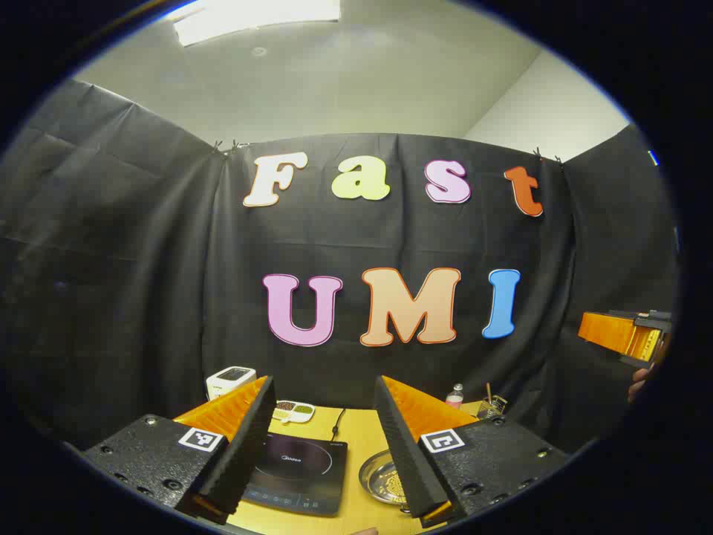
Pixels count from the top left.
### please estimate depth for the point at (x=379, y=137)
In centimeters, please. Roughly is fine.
87 centimeters

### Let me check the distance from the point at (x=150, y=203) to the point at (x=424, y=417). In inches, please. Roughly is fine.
38 inches

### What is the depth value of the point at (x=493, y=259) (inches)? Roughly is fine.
30 inches

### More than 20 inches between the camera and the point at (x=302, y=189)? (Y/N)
Y

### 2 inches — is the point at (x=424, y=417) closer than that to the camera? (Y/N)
N

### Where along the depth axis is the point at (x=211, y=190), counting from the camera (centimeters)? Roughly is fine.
89 centimeters

